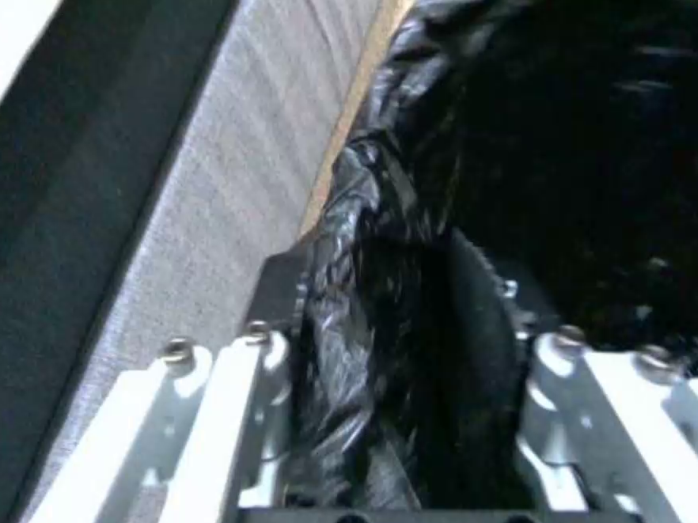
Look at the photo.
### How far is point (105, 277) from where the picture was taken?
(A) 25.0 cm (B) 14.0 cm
(A) 25.0 cm

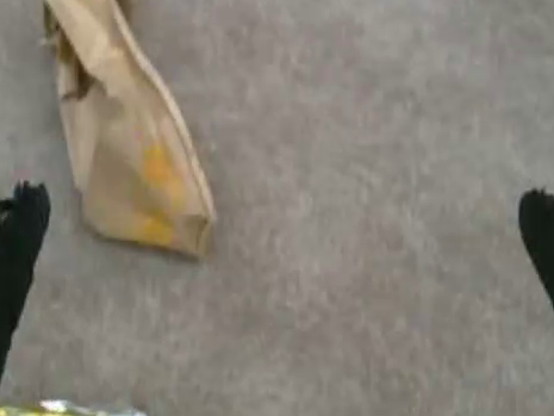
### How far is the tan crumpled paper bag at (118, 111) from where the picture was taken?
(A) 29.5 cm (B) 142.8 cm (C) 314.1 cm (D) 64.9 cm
(A) 29.5 cm

